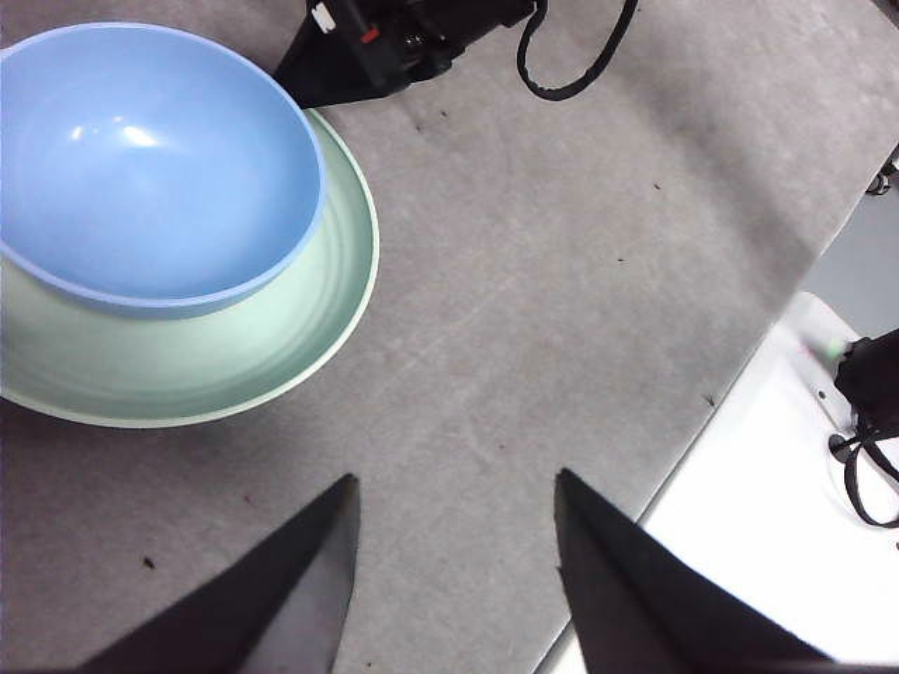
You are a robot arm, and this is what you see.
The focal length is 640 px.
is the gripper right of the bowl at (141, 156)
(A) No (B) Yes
B
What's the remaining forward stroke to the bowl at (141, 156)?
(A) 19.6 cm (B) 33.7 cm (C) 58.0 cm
A
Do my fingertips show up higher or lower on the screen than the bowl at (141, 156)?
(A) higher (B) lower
B
